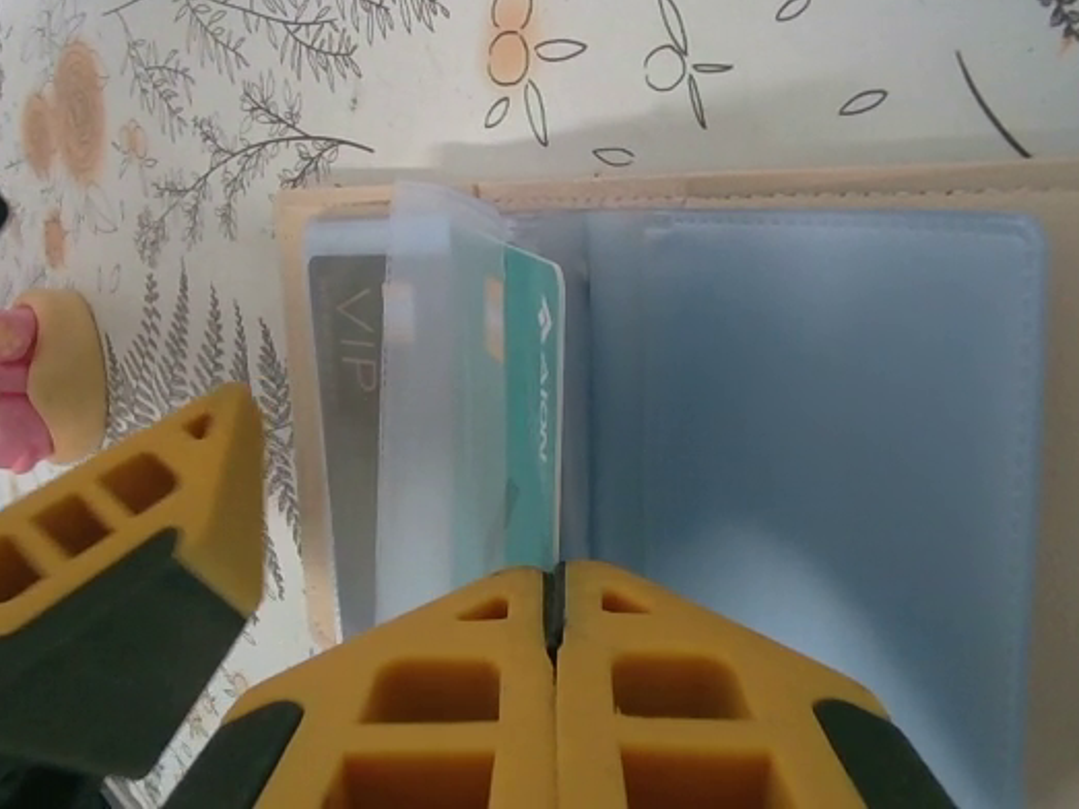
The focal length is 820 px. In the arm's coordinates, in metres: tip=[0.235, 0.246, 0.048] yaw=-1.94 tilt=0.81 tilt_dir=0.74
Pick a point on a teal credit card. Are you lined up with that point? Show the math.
Teal credit card: pixel (531, 417)
Where the gripper would land if it went straight down: (699, 533)
Gap right in the image ≈ -0.023 m
Gap up in the image ≈ 0.015 m
Image right, in the arm's axes = (cos(yaw), sin(yaw)) = (cos(-1.94), sin(-1.94)) = (-0.361, -0.933)
Image up, in the arm's axes = (-sin(yaw), cos(yaw)) = (0.933, -0.361)
Move = gap right * image right + gap up * image up = -0.023 * (-0.361, -0.933) + 0.015 * (0.933, -0.361) = (0.022, 0.016) m
Target = tip + move = (0.235, 0.246) + (0.022, 0.016) = (0.257, 0.262) m
Length of the move = sqrt(0.022^2 + 0.016^2) = 0.027 m
Lined up (within 0.02 m)? 0.027 >= 0.02, so no
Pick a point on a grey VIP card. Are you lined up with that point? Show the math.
Grey VIP card: pixel (347, 440)
Where the gripper would land if it went straight down: (699, 533)
Gap right in the image ≈ -0.072 m
Gap up in the image ≈ 0.001 m
Image right, in the arm's axes = (cos(yaw), sin(yaw)) = (cos(-1.94), sin(-1.94)) = (-0.361, -0.933)
Image up, in the arm's axes = (-sin(yaw), cos(yaw)) = (0.933, -0.361)
Move = gap right * image right + gap up * image up = -0.072 * (-0.361, -0.933) + 0.001 * (0.933, -0.361) = (0.027, 0.067) m
Target = tip + move = (0.235, 0.246) + (0.027, 0.067) = (0.262, 0.313) m
Length of the move = sqrt(0.027^2 + 0.067^2) = 0.072 m
Lined up (within 0.02 m)? 0.072 >= 0.02, so no
